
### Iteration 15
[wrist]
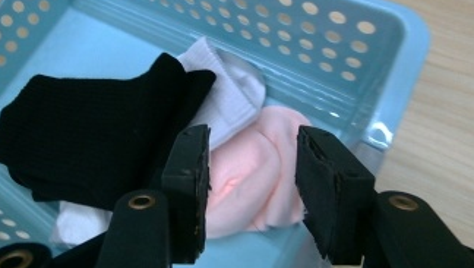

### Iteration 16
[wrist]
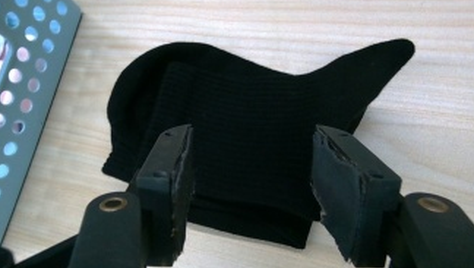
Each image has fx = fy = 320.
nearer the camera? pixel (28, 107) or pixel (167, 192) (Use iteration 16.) pixel (167, 192)
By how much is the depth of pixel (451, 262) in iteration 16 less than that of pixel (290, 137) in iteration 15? 148 mm
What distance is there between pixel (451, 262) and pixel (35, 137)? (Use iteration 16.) about 244 mm
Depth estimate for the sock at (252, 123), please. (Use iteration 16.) about 185 mm
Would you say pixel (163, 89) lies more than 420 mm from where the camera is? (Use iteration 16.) nope
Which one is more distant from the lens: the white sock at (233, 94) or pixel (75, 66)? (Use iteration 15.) pixel (75, 66)
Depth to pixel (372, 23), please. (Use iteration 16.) about 200 mm
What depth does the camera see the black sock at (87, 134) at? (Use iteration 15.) about 205 mm
